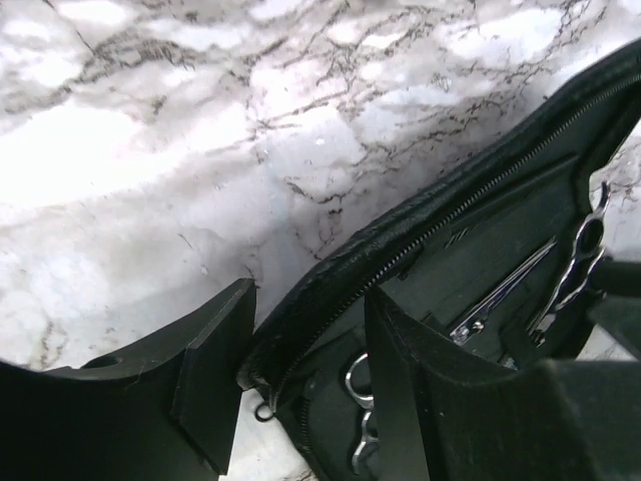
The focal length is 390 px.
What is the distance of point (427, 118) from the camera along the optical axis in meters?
0.192

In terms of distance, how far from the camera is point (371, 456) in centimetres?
20.4

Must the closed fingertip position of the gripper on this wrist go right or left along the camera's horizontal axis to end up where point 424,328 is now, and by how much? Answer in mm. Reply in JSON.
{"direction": "right", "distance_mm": 32}

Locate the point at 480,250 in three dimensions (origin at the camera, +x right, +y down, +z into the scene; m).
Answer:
(0.084, 0.002, 0.208)

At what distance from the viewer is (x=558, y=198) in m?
0.223

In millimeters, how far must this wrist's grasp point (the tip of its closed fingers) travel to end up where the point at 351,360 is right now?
57

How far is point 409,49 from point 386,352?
0.148m

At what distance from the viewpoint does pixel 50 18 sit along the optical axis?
13.3cm

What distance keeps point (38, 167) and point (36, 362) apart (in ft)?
0.240

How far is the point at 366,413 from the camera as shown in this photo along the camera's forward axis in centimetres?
19.8

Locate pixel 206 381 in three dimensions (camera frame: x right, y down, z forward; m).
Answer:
(-0.026, 0.031, 0.088)

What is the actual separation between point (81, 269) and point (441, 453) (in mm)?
143

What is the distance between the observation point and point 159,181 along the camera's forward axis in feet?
0.504

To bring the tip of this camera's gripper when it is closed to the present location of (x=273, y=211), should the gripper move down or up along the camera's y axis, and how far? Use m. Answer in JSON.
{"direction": "up", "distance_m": 0.033}

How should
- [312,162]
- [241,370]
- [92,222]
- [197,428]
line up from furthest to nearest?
[312,162] > [92,222] > [241,370] > [197,428]

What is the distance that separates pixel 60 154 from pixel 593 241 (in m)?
0.279

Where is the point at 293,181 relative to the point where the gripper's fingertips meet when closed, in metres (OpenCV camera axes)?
(-0.006, -0.047, 0.024)

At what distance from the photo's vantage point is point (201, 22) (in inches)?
5.90

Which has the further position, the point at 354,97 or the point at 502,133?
the point at 502,133

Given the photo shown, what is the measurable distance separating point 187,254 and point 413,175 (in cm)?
11.2

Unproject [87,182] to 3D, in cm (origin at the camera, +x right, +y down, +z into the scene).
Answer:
(-8.8, -2.3, 14.5)

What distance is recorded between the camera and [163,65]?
0.485 feet

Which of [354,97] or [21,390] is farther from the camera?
[354,97]

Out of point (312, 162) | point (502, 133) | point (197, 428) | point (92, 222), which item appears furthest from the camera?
point (502, 133)

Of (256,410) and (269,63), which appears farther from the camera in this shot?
(256,410)

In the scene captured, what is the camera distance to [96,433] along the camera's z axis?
0.051 metres

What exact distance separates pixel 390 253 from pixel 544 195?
142 millimetres
